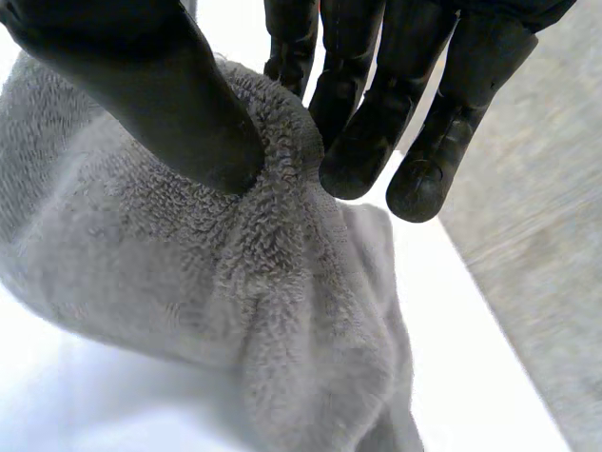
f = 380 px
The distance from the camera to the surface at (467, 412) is 388 millimeters.
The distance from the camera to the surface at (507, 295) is 544 millimeters.
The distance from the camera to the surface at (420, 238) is 542 millimeters.
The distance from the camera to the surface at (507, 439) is 408 millimeters.
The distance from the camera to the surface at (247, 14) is 591 millimeters.
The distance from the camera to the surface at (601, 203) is 475 millimeters.
